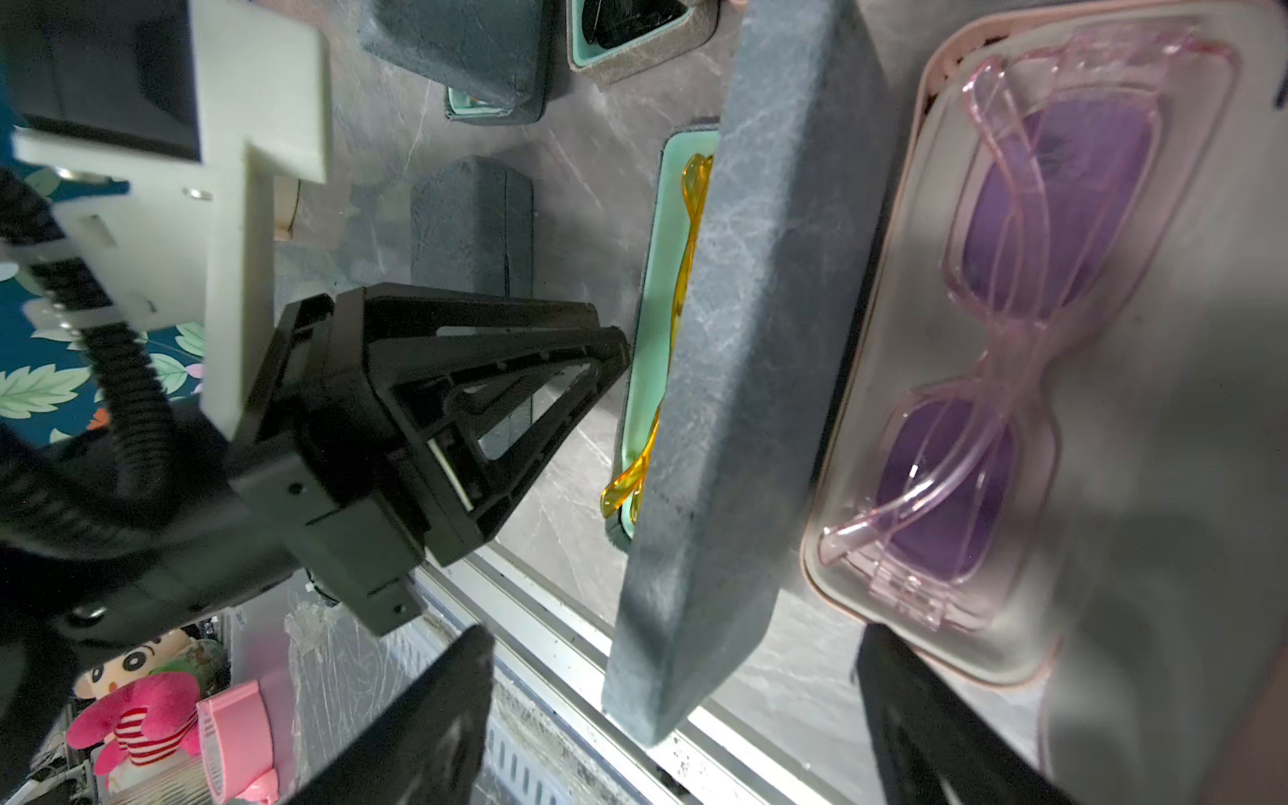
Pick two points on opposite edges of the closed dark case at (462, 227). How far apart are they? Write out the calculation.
Actual size ≈ 6.5 cm
Edges: (412, 227), (532, 227)
Size in pixels = 532 - 412 = 120 px
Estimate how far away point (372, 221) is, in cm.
33.5
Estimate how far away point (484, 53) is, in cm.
18.6
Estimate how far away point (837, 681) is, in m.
0.165
